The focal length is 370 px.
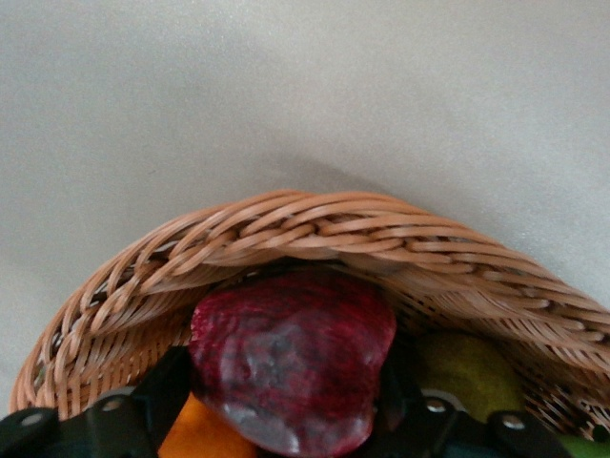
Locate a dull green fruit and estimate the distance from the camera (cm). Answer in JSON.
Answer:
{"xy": [467, 366], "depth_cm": 14.6}

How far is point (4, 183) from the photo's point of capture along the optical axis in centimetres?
18.5

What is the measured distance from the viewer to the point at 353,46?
0.519ft

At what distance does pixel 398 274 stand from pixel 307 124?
0.256ft

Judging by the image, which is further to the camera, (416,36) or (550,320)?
(416,36)

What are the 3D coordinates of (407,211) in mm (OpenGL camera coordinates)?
(31, 7, -116)

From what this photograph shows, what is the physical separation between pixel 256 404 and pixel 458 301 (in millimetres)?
85

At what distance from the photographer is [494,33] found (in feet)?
0.503

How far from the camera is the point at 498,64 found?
0.513 ft

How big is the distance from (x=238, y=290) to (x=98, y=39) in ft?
0.425

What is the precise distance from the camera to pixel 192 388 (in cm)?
14.4

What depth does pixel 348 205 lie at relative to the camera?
11.2 centimetres

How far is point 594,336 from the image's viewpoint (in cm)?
12.4

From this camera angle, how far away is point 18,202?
18.7 centimetres

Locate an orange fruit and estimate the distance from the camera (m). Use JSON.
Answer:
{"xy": [195, 434], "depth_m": 0.147}

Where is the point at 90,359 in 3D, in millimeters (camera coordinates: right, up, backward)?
(-85, -49, -143)

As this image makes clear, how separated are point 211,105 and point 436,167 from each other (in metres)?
0.107

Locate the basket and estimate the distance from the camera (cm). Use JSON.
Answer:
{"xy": [315, 224], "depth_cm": 11.5}

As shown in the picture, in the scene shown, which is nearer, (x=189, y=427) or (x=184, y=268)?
(x=184, y=268)

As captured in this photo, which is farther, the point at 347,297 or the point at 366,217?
the point at 347,297
